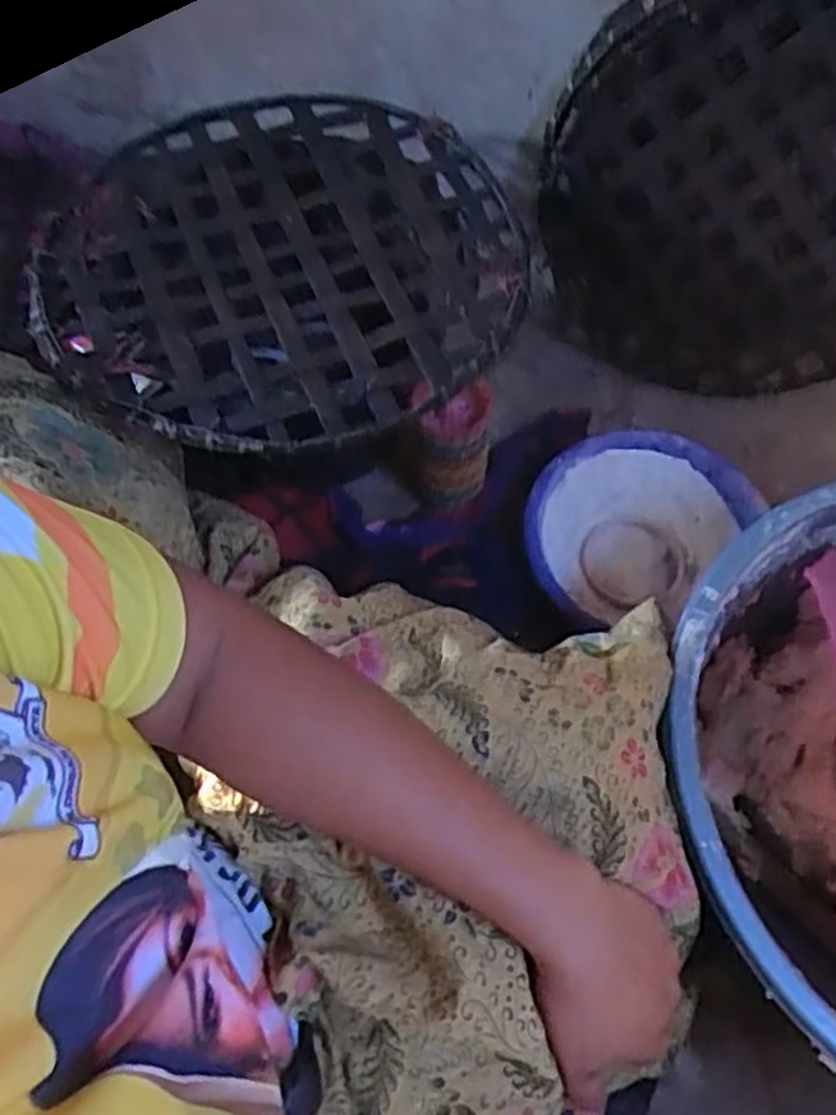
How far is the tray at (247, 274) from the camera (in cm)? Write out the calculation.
Edges: (27, 274), (528, 274)
True span ≈ 37.4 cm
Span in pixels = 528 − 27 = 501 px
Focal length ≈ 870 px
Distance = focal length × true span / span in pixels = 870 × 37.4 / 501 = 64.9 cm
